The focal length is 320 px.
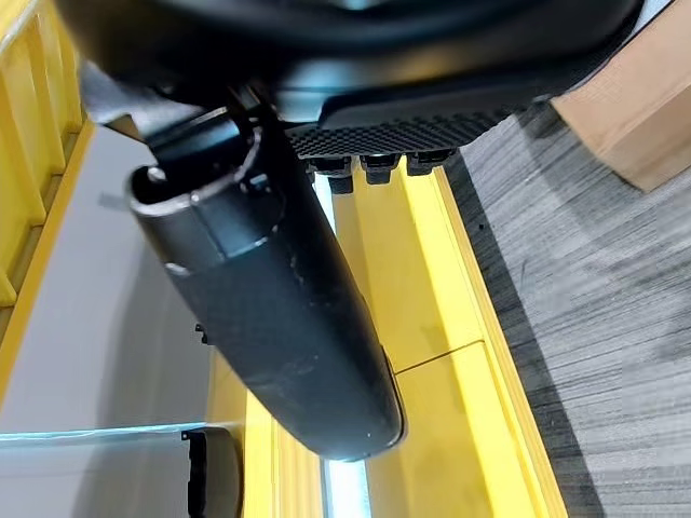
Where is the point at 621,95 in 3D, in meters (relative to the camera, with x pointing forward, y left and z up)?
(0.518, -0.441, 0.276)

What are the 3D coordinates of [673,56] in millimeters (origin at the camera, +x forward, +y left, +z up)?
(466, -481, 311)

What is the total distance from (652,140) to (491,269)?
0.45 meters

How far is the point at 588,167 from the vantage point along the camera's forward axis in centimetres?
70.8

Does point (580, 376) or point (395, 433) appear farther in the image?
point (580, 376)

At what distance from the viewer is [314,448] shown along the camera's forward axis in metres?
0.09

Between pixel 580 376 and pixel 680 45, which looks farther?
pixel 580 376

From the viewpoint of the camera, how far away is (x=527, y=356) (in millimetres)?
764

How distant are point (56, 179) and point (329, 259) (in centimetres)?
63.5

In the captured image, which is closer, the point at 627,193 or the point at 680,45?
the point at 680,45

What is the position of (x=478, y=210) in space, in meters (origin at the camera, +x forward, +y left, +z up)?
(0.961, -0.394, 0.170)

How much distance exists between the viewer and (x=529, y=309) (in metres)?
0.78

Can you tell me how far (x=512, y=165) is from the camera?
0.88 m

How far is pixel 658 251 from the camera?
1.914ft

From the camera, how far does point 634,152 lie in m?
0.51

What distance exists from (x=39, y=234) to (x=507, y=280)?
36.65 inches

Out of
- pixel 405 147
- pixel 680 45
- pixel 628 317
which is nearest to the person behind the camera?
pixel 405 147

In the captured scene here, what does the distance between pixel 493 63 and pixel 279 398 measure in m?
0.07

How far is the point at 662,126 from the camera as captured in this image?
47.4cm

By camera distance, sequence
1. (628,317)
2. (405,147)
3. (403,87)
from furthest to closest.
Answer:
1. (628,317)
2. (405,147)
3. (403,87)

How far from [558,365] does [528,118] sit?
62.4 cm

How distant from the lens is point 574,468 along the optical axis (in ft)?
2.11

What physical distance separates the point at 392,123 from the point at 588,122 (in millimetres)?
679
